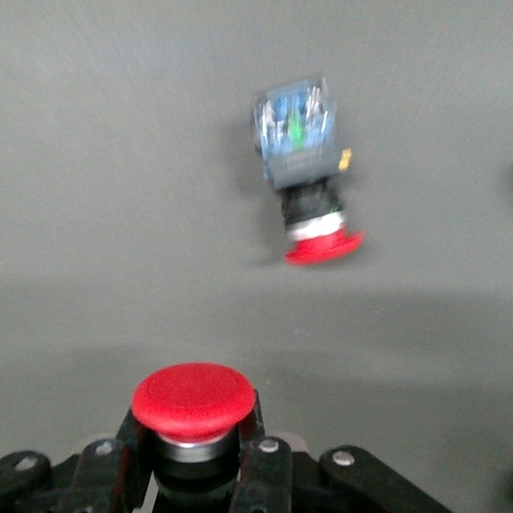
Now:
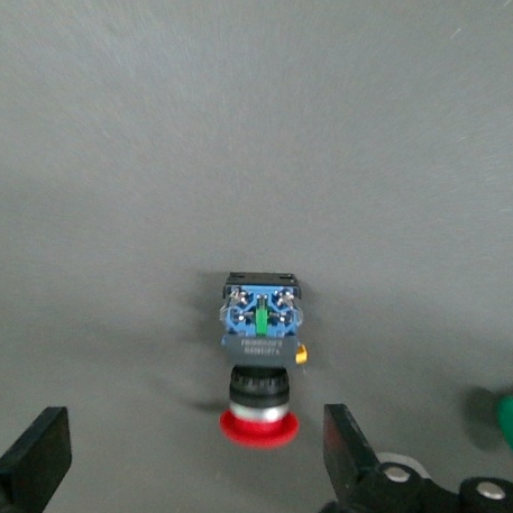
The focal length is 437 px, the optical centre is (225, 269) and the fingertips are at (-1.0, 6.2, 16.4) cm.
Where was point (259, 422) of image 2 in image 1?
[321, 235]
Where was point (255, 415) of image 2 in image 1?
[316, 227]
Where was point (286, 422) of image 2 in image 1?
[348, 231]
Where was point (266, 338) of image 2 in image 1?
[305, 150]
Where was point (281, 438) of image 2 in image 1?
[347, 246]
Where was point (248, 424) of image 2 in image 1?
[312, 242]
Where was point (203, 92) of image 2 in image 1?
out of view
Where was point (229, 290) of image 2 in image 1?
[257, 114]
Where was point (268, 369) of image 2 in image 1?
[314, 181]
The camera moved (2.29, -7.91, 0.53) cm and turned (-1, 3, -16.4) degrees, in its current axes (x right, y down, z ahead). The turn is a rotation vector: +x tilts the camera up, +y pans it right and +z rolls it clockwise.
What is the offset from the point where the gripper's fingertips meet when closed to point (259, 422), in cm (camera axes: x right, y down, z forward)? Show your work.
Same point in image 1: (321, 235)
Lens distortion: small
Without the rotation = (321, 235) rotated by (1, -3, 16.4) degrees = (304, 253)
Disparity in y = 253 - 422 = -169 px
Pixels from centre = 253 - 269 = -16 px
Depth = (focal length * move down - pixels from centre * move ahead) / disparity = (437 * (-7.91) - (-16) * 0.53) / (-169) = (-3456.67 - (-8.48)) / (-169) = -3448.19 / (-169) = 20.4 cm
Right of the camera = (x - centre x) * depth / focal length = (259 - 225) * 20.4 / 437 = 1.6 cm
Down from the camera = (y - centre y) * depth / focal length = (422 - 269) * 20.4 / 437 = 7.1 cm
Offset = (right, down, depth) - fingertips = (1.6, 7.1, 20.4) - (-1.0, 6.2, 16.4) = (2.6, 0.9, 4.0) cm
Is that point where the fingertips would close? no
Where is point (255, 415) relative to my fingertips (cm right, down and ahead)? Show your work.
Same point in image 1: (316, 227)
Lens distortion: small
Without the rotation = (316, 227) rotated by (1, -3, 16.4) degrees = (302, 244)
Disparity in y = 244 - 415 = -171 px
Pixels from centre = 244 - 269 = -25 px
Depth = (focal length * move down - pixels from centre * move ahead) / disparity = (437 * (-7.91) - (-25) * 0.53) / (-171) = (-3456.67 - (-13.25)) / (-171) = -3443.42 / (-171) = 20.1 cm
Right of the camera = (x - centre x) * depth / focal length = (255 - 225) * 20.1 / 437 = 1.4 cm
Down from the camera = (y - centre y) * depth / focal length = (415 - 269) * 20.1 / 437 = 6.7 cm
Offset = (right, down, depth) - fingertips = (1.4, 6.7, 20.1) - (-1.0, 6.2, 16.4) = (2.4, 0.5, 3.7) cm
Is that point where the fingertips would close? no
